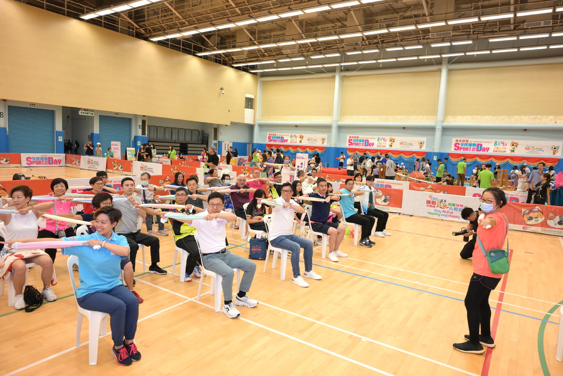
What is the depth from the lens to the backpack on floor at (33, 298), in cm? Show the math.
Edge pixels: (31, 285), (31, 311)
Real size across the line of sight ~ 37.1 cm
Size in the image = 311 - 285 = 26 px
Focal length ~ 340 px
Distance = focal length * real size / size in the image = 340 * 37.1 / 26 = 485.2 cm
